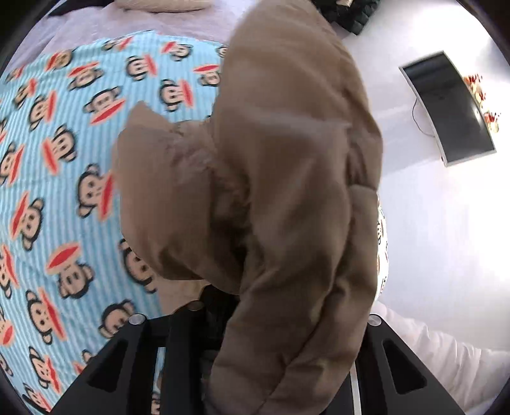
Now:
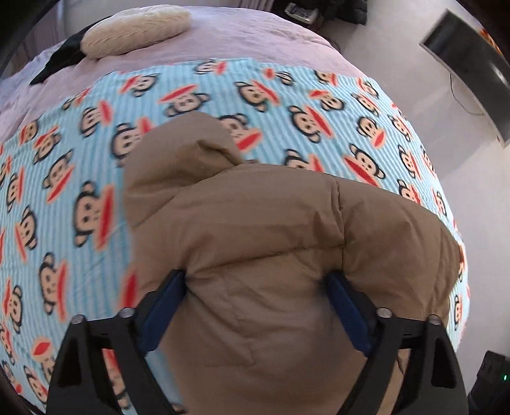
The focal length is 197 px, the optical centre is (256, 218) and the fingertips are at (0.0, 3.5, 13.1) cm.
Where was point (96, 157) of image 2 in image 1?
[147, 100]
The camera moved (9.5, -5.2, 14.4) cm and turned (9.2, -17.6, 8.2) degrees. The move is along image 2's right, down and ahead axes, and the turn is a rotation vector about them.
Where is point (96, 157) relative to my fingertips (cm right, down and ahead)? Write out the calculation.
In image 1: (147, 100)
Lens distortion: too large to triangulate
Depth ≈ 19.5 cm
Right of the camera ≈ -22.1 cm
Down from the camera ≈ -8.3 cm
Offset = (right, down, depth) - fingertips = (-22.1, -8.3, 19.5) - (0.0, 3.5, 13.1) = (-22.1, -11.8, 6.4) cm
Between the fingers? no
